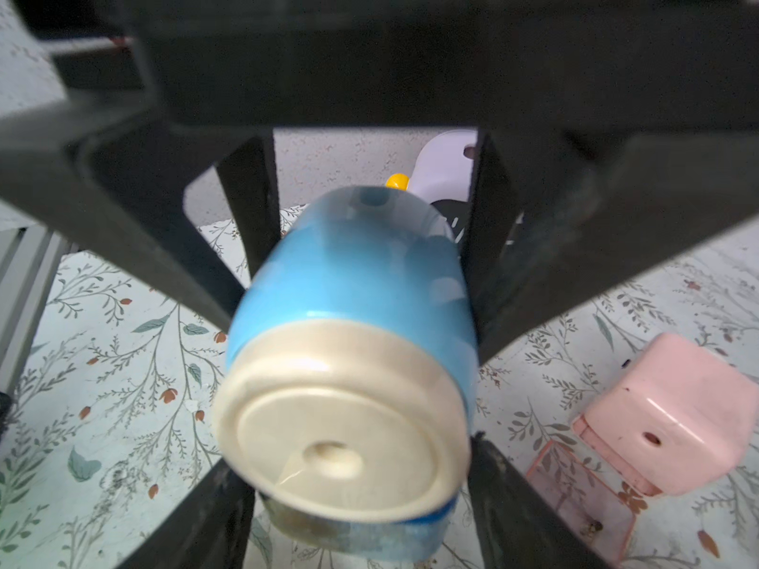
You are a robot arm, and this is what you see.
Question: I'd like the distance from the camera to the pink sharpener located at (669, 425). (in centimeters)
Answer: Measured from the camera, the pink sharpener located at (669, 425) is 16 cm away.

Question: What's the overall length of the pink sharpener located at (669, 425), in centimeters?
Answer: The longest visible dimension of the pink sharpener located at (669, 425) is 9 cm.

